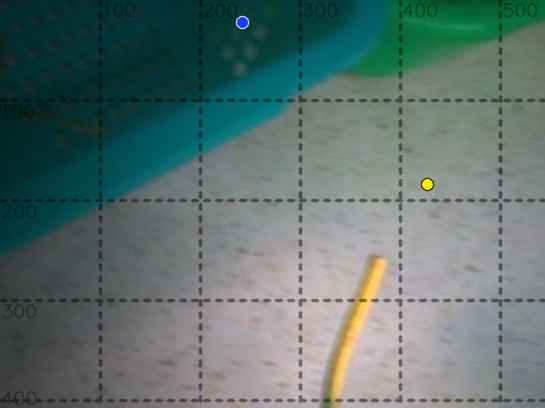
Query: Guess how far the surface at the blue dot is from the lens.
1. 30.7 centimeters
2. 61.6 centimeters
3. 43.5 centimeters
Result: 1
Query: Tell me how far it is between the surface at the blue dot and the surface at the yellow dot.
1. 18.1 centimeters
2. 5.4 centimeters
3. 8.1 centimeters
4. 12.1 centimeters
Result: 4
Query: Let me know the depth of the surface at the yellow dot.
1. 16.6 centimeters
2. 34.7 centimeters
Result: 2
